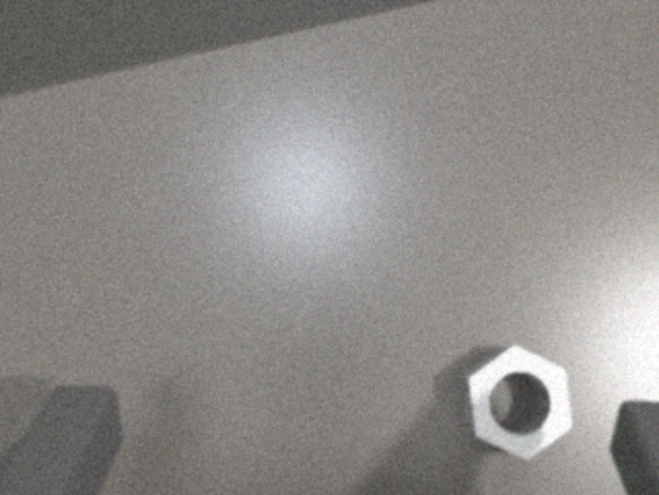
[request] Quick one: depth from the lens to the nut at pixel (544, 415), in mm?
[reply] Approximately 146mm.
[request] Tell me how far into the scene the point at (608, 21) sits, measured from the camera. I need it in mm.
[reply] Somewhere near 165mm.
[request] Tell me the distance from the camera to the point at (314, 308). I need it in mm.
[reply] I'd say 156mm.
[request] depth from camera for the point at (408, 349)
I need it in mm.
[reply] That's 155mm.
